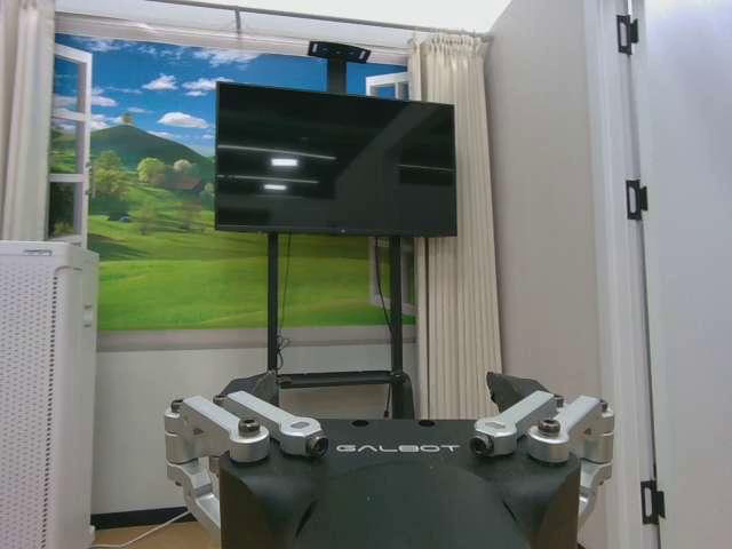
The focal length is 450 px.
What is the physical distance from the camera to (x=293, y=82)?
1.957 m

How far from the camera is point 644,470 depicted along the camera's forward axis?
1311mm

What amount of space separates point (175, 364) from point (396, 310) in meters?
0.922

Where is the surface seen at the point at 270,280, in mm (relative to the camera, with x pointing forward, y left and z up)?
(1757, 350, -11)

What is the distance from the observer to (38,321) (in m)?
1.253

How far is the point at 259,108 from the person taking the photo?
5.444 ft

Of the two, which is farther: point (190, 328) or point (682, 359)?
point (190, 328)

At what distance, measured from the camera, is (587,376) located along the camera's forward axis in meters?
1.462

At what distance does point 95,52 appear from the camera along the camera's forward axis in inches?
71.30

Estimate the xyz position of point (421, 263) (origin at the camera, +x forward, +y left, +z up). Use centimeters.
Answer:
(190.4, -26.0, 6.0)

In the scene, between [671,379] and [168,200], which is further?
[168,200]

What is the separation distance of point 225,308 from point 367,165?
0.819 metres

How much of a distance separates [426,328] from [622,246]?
2.645 ft

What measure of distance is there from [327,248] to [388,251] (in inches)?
10.65

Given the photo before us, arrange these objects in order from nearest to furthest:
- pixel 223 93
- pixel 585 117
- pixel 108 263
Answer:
pixel 585 117 < pixel 223 93 < pixel 108 263

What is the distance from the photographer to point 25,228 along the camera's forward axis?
5.236 ft

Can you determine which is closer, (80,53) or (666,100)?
(666,100)

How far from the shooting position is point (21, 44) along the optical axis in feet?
5.440

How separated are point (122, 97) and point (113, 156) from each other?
0.812 ft

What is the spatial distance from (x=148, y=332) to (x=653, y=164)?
74.33 inches

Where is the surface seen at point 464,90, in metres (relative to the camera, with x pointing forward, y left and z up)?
(1.979, -0.466, 0.831)

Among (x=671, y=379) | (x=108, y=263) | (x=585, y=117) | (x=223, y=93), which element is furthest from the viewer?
(x=108, y=263)

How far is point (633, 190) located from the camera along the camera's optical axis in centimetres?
136.8
